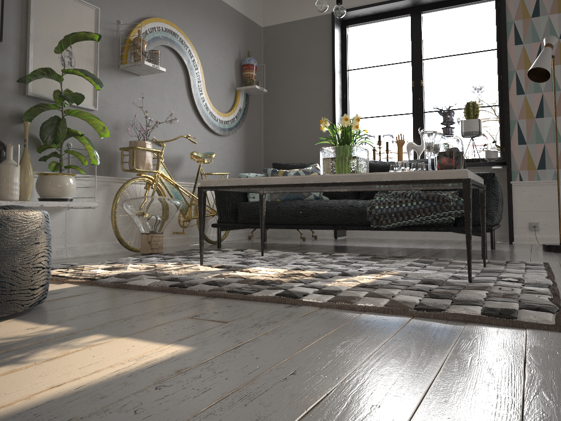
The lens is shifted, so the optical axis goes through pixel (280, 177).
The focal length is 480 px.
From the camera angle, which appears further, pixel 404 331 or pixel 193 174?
pixel 193 174

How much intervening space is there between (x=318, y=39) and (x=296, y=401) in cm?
530

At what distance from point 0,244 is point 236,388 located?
94 cm

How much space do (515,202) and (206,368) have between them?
4.36 metres

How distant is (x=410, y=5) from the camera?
5365 millimetres

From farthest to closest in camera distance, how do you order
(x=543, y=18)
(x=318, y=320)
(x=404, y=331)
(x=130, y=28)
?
(x=543, y=18), (x=130, y=28), (x=318, y=320), (x=404, y=331)

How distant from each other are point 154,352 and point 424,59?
4.93 m

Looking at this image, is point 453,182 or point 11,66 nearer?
point 453,182

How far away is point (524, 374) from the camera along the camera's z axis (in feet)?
3.31

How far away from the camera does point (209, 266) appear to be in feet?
9.51

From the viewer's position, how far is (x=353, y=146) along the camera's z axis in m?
2.63

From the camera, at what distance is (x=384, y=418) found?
2.55 feet

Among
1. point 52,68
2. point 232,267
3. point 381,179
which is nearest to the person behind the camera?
point 381,179

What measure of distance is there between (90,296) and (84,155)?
1.97 m

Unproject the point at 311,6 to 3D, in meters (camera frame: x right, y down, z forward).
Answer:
(0.37, -2.04, 5.80)

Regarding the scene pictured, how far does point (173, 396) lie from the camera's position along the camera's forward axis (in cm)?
87

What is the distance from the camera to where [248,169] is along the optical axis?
569 centimetres

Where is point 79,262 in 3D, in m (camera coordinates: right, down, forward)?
(-1.30, 0.55, 3.13)

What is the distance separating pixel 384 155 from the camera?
3678cm

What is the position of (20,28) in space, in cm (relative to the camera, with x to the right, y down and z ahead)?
(-171, -98, 319)

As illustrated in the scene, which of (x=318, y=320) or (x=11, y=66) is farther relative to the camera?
(x=11, y=66)

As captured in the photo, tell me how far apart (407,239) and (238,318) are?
13.4ft

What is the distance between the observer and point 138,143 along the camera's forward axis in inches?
150
